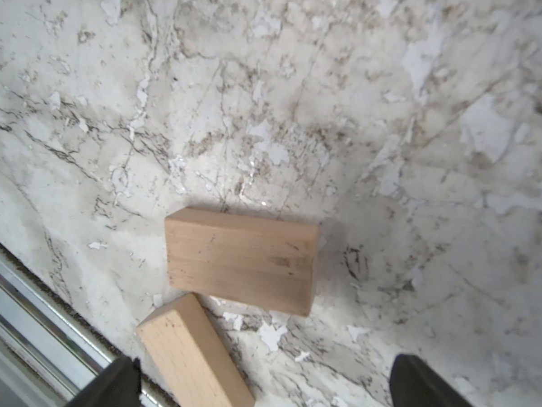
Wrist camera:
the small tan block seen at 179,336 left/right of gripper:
Left.
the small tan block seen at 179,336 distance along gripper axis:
3 cm.
